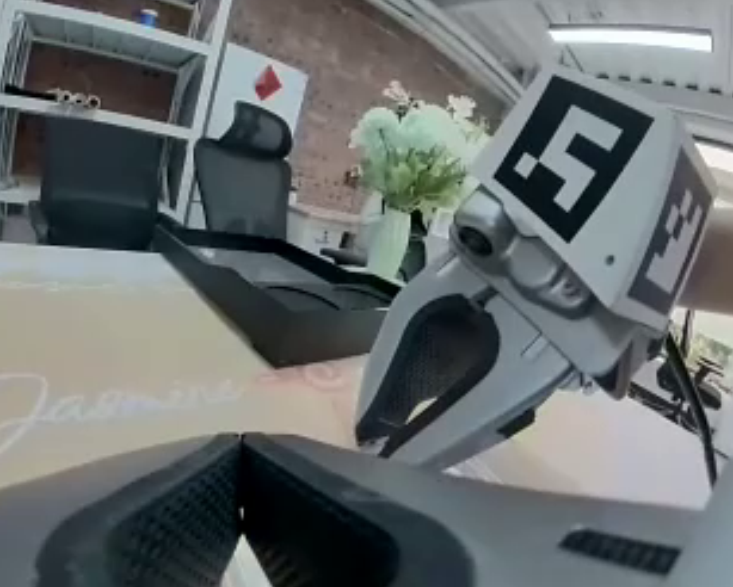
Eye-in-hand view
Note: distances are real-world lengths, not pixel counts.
Straight-line distance, the point at 325,392 to the point at 108,48: 86.2 inches.
In camera coordinates, the point at 414,180 has a depth of 21.8 inches.
Comparing the point at 409,77 and the point at 500,101, the smaller distance from the camera belongs to the point at 409,77.
Between the point at 70,454 and the point at 77,144, the distance is 52.8 inches.
The scene depth at the point at 77,144 is 36.6 inches.
Along the camera's viewing axis, the point at 70,454 is 4.5 inches out.
